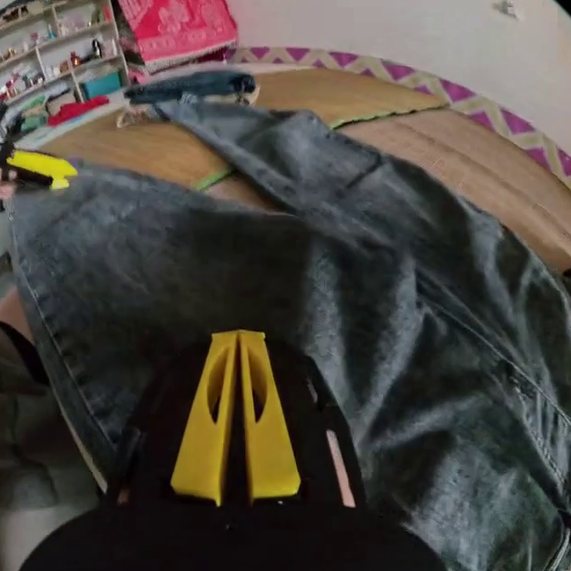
Q1. What's the camera's distance to the spot at (359, 426)?
A. 10 centimeters
B. 20 centimeters
A1. B

Q2. I'd like the distance from the camera to the spot at (382, 182).
A. 25 centimeters
B. 49 centimeters
A2. B

Q3. Please estimate how far the spot at (359, 426) lies from the spot at (262, 251).
A. 11 centimeters
B. 21 centimeters
C. 3 centimeters
D. 5 centimeters
A3. B

Q4. 20 centimeters: is the spot at (262, 251) farther than that from the camera?
A. Yes
B. No
A4. A

Q5. With the spot at (332, 154) as zero, what's the depth of the spot at (335, 120)?
A. 11 centimeters
B. 47 centimeters
C. 23 centimeters
A5. C

Q6. Need depth of the spot at (197, 148) from the camera.
A. 55 centimeters
B. 95 centimeters
A6. A

Q7. Depth estimate for the spot at (231, 170), please.
A. 105 centimeters
B. 48 centimeters
C. 231 centimeters
A7. B

Q8. How far is the spot at (197, 148) away from the spot at (382, 182)?
A. 10 centimeters
B. 20 centimeters
C. 41 centimeters
D. 5 centimeters
A8. C

